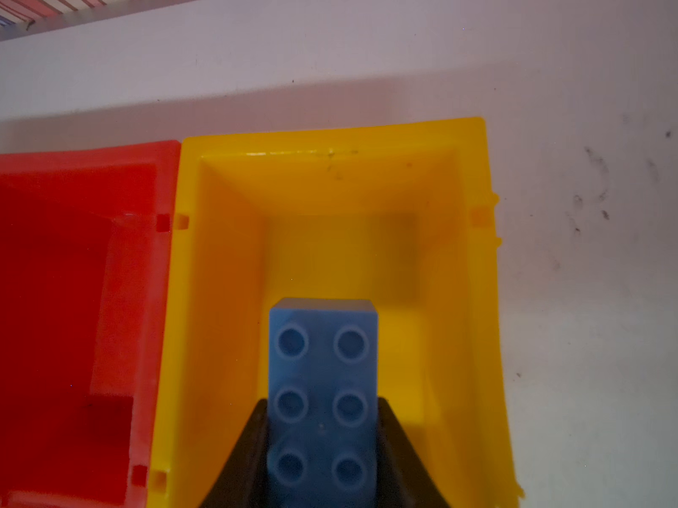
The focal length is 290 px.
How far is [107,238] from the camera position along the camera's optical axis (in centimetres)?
19.4

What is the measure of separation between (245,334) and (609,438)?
0.19 meters

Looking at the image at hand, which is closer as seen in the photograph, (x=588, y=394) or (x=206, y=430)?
(x=206, y=430)

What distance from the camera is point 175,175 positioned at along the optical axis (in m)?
0.12

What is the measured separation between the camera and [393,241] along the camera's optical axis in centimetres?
17.6

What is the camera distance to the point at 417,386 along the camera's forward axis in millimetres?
165

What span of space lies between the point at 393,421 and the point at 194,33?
0.940ft

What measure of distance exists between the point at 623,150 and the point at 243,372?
0.24 m

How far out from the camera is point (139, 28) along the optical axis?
9.00 inches

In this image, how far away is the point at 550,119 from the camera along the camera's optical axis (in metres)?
0.18

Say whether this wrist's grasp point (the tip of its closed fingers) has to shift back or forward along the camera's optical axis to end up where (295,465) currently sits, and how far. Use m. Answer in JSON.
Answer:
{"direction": "back", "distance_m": 0.018}

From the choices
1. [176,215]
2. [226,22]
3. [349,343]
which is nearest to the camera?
[349,343]

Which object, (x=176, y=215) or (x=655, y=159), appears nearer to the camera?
(x=176, y=215)

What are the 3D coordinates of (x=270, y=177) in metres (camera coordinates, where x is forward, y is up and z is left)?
(0.128, 0.033, 0.032)

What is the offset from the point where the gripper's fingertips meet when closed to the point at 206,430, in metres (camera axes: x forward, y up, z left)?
(0.020, -0.019, 0.046)

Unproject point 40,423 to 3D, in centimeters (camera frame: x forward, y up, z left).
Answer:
(15.0, -9.1, 17.1)

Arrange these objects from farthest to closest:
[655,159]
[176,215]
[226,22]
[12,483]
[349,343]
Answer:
[226,22]
[655,159]
[12,483]
[176,215]
[349,343]

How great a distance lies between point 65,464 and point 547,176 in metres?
0.32

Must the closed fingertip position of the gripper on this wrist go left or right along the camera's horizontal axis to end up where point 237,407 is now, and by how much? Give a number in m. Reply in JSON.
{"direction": "left", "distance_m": 0.043}

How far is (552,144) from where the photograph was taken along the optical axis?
0.18 metres

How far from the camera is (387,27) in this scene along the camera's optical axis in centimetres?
20.3

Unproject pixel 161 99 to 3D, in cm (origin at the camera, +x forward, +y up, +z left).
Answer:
(21.6, 11.6, 14.2)

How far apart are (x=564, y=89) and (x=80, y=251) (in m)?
0.32

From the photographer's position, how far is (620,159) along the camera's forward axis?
0.17 meters

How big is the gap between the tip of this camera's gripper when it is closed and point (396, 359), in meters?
0.08

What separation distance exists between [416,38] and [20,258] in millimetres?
272

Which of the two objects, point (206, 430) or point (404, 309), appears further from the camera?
point (404, 309)
